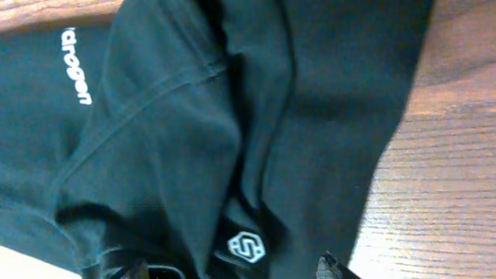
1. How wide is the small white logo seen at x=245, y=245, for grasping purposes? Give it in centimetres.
2.3 cm
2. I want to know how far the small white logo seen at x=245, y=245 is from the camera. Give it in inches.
7.7 in
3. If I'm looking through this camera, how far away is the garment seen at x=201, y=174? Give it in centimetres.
18.7 cm
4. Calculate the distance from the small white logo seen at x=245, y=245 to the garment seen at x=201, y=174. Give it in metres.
0.054 m
